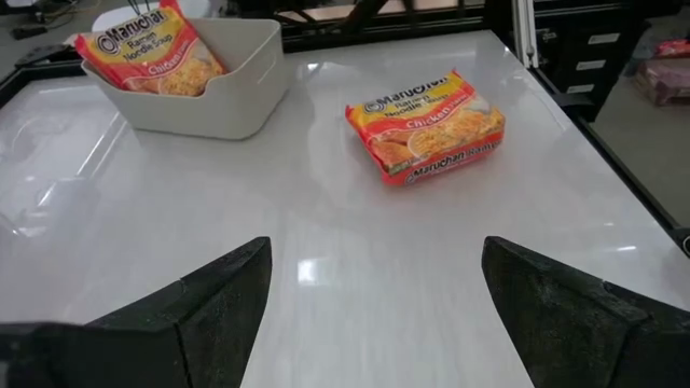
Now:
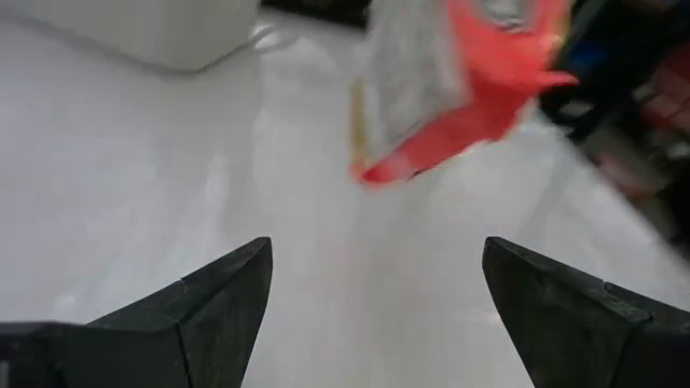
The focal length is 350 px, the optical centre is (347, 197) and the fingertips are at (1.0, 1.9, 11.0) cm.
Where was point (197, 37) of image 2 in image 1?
[248, 111]
